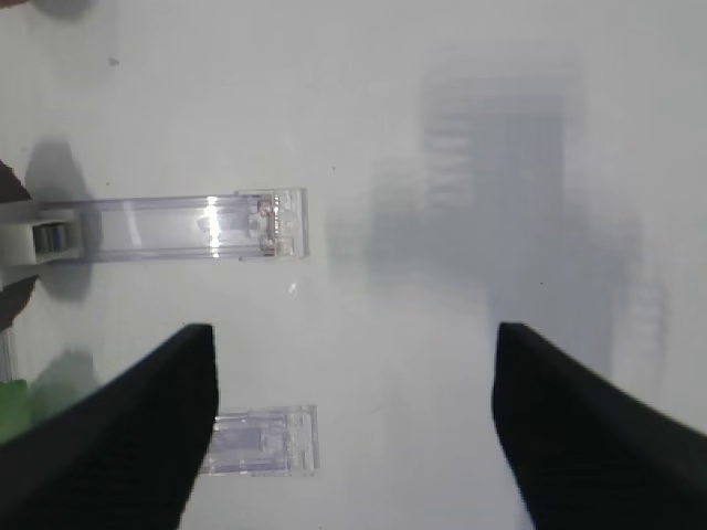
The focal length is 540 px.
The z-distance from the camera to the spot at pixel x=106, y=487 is 7 cm.
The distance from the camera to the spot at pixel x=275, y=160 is 29 cm.
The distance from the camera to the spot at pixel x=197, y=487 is 32 cm.
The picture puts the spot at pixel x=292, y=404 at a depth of 31 cm.
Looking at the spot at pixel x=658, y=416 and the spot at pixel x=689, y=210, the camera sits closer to the spot at pixel x=658, y=416.
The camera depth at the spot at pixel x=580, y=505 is 8 cm.
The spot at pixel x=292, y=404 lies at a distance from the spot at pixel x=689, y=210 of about 24 cm.
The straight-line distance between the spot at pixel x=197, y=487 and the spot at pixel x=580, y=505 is 29 cm.
